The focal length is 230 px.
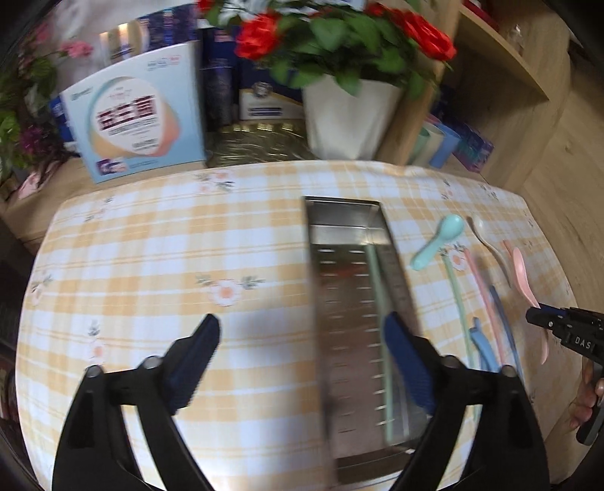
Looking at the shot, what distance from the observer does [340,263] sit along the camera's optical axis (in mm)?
257

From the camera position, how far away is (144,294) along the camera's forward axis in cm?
20.5

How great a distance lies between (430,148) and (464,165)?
253 mm

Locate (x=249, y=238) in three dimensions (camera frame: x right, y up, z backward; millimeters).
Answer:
(-59, 14, -263)

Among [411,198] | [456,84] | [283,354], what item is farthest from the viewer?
[456,84]

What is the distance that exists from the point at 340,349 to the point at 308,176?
0.249m

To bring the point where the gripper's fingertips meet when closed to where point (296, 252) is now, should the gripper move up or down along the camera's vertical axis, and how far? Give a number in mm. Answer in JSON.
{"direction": "up", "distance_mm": 33}

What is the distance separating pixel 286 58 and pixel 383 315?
1.034 feet

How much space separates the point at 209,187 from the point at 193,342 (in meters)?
0.278

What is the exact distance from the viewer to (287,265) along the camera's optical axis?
24.8 cm

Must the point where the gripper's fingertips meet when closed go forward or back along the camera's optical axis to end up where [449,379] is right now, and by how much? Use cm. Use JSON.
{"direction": "back", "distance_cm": 7.2}

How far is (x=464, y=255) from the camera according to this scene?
0.291 metres

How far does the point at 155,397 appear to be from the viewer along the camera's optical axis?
0.162ft

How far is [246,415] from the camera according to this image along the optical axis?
15.6 cm

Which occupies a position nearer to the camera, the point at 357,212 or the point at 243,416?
the point at 243,416

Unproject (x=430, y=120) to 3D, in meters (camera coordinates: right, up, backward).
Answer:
(0.317, 0.318, -0.436)

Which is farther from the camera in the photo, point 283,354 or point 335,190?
point 335,190

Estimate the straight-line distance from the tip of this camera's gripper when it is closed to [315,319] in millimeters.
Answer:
90

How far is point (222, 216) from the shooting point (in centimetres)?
27.9

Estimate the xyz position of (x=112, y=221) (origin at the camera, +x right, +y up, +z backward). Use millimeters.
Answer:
(-273, 42, -255)

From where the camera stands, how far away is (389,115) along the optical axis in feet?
1.016

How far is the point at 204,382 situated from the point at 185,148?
0.380 metres

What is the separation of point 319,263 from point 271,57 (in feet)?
0.854

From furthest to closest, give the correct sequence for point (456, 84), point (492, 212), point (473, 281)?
1. point (456, 84)
2. point (492, 212)
3. point (473, 281)

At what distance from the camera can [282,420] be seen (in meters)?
0.157

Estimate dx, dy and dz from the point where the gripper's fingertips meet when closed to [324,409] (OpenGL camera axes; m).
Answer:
(0.018, -0.079, -0.008)

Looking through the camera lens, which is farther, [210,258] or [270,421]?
[210,258]
